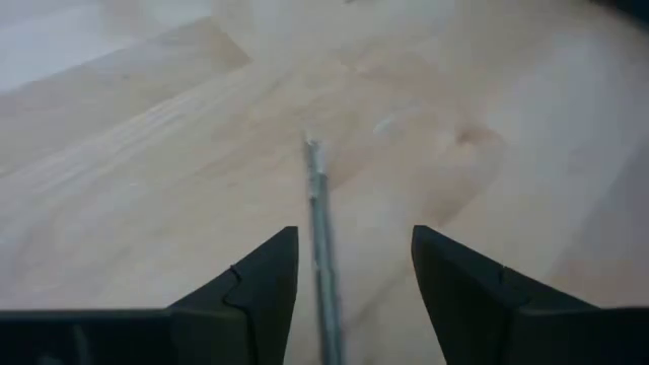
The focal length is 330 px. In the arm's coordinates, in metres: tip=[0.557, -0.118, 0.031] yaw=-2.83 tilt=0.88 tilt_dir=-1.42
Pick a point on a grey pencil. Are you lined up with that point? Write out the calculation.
Grey pencil: pixel (319, 228)
Where the gripper would land if lowered straight down: (336, 269)
Offset right in the picture ≈ -0.007 m
Offset up in the picture ≈ 0.018 m
Picture right, in the arm's axes = (cos(yaw), sin(yaw)) = (cos(-2.83), sin(-2.83)) = (-0.952, -0.307)
Picture up, in the arm's axes = (-sin(yaw), cos(yaw)) = (0.307, -0.952)
Move = offset right × picture right + offset up × picture up = -0.007 × (-0.952, -0.307) + 0.018 × (0.307, -0.952) = (0.012, -0.015) m
Target = tip + move = (0.557, -0.118) + (0.012, -0.015) = (0.569, -0.133) m
Distance to move = √(0.012² + (-0.015)²) = 0.019 m
Lined up (within 0.02 m)? 0.019 < 0.02, so yes
